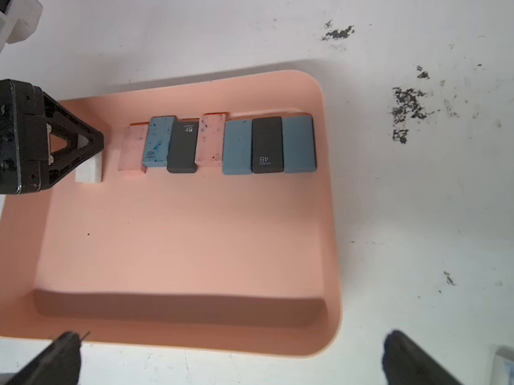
closest to end effector among the salmon-pink storage box @ (176, 244) and the white eraser @ (89, 175): the salmon-pink storage box
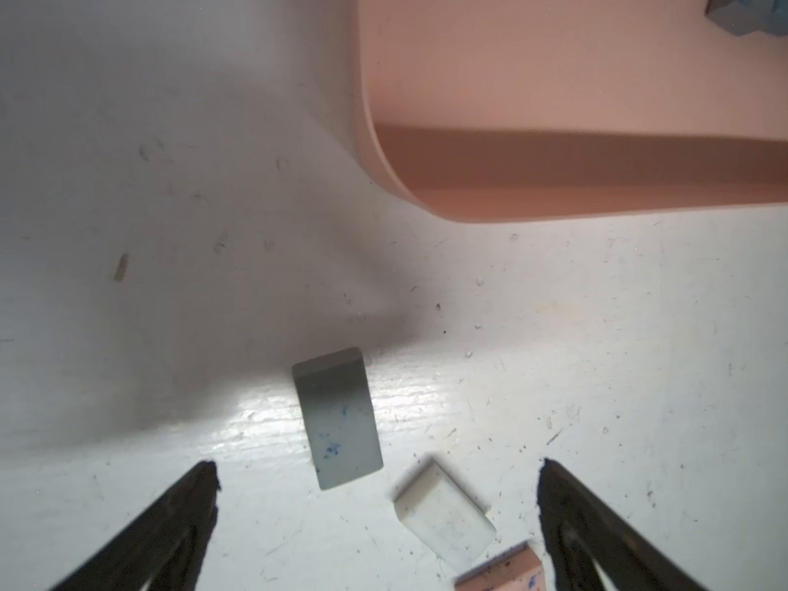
closest to end effector among the white eraser @ (443, 511) and the salmon-pink storage box @ (568, 127): the white eraser
